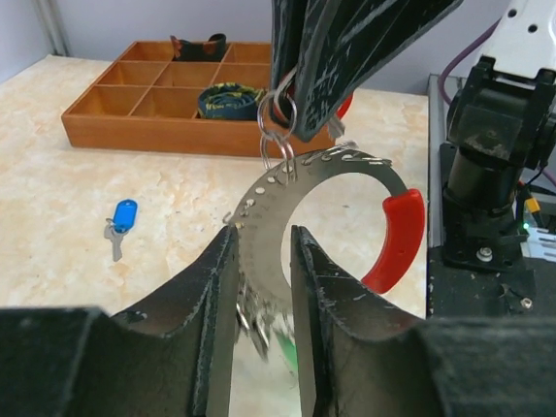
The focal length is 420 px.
Distance from the claw tips to the blue key at <128, 208> is estimated at 34.1 centimetres.
